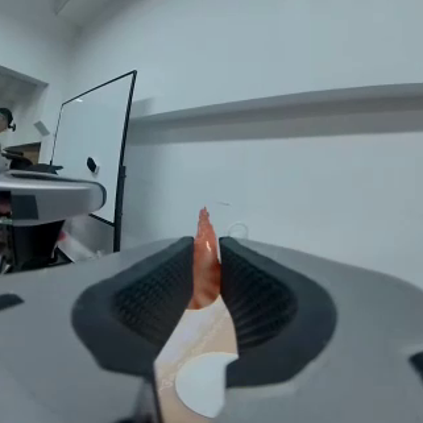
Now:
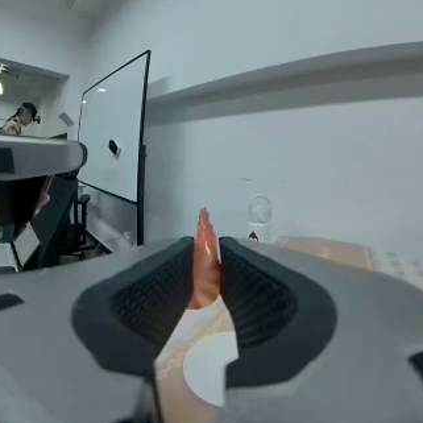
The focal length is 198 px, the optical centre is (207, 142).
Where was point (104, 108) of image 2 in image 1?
[85, 124]
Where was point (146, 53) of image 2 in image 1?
[132, 73]
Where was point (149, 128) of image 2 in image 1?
[130, 148]
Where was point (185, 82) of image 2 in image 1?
[169, 105]
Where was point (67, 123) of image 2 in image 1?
[42, 132]
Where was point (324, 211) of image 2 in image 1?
[299, 236]
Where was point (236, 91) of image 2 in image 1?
[219, 118]
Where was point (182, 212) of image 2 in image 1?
[159, 234]
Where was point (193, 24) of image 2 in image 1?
[181, 49]
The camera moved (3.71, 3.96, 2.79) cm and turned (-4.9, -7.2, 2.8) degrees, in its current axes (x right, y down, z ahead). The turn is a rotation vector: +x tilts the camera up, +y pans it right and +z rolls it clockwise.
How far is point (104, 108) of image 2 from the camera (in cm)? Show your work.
In image 1: (85, 124)
Lens distortion: too large to triangulate
Estimated depth ≈ 138.8 cm
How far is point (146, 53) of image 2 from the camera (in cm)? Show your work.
In image 1: (132, 73)
Lens distortion: too large to triangulate
Estimated depth ≈ 108.3 cm
